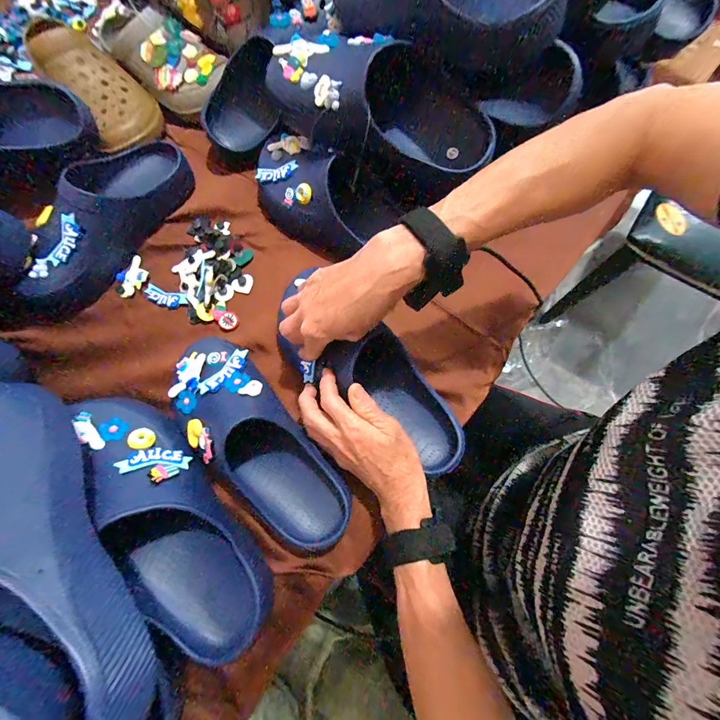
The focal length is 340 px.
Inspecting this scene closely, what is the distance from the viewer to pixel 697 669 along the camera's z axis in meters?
0.144

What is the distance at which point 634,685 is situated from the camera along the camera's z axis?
0.153m

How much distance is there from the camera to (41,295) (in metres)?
0.418

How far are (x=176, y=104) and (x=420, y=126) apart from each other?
15.70 inches

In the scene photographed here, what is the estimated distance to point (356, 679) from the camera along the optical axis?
70.3 centimetres

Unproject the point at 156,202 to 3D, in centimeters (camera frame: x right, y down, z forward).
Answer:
(-29.4, -22.7, 49.3)

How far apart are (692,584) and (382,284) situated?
24.5cm

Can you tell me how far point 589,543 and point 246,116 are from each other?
607 mm

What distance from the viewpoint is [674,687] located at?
144mm

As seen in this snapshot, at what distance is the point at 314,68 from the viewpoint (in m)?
0.378

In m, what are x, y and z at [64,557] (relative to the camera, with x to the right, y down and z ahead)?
(-0.208, 0.139, 0.240)

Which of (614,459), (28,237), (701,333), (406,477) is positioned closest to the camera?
(614,459)

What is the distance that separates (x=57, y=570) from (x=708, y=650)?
0.364m

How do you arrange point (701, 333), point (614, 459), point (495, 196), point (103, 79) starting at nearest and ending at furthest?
1. point (614, 459)
2. point (495, 196)
3. point (103, 79)
4. point (701, 333)

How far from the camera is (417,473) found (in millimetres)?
323

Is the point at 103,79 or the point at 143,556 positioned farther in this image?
the point at 103,79

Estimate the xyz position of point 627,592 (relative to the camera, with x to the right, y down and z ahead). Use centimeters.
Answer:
(14.0, 12.2, 17.9)

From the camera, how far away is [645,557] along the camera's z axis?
0.601ft

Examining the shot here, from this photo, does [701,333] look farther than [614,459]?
Yes

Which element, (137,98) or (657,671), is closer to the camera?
(657,671)

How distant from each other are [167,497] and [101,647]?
0.368ft

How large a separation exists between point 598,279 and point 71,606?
1.013 m

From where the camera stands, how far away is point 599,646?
0.174 metres
